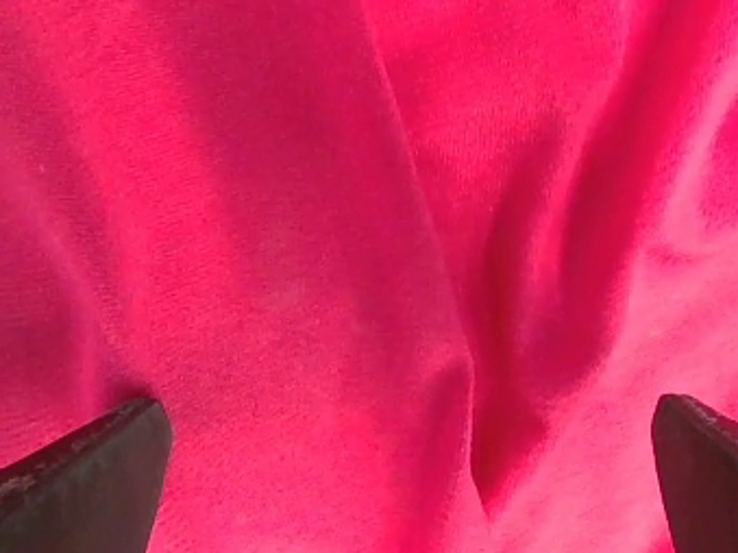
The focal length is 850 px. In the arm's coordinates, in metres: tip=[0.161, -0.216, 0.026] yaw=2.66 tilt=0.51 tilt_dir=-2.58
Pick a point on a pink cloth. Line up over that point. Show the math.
Pink cloth: at (399, 131)
Where the gripper would land: (390, 393)
Error right in the picture ≈ 0.002 m
Error up in the picture ≈ 0.048 m
Picture right, in the arm's axes = (cos(yaw), sin(yaw)) = (cos(2.66), sin(2.66)) = (-0.886, 0.463)
Picture up, in the arm's axes = (-sin(yaw), cos(yaw)) = (-0.463, -0.886)
Move = error right × picture right + error up × picture up = 0.002 × (-0.886, 0.463) + 0.048 × (-0.463, -0.886) = (-0.024, -0.042) m
Goal = tip + move = (0.161, -0.216) + (-0.024, -0.042) = (0.137, -0.258) m
Length of the move = √((-0.024)² + (-0.042)²) = 0.048 m
Lined up already (within 0.02 m)? 0.048 ≥ 0.02, so no
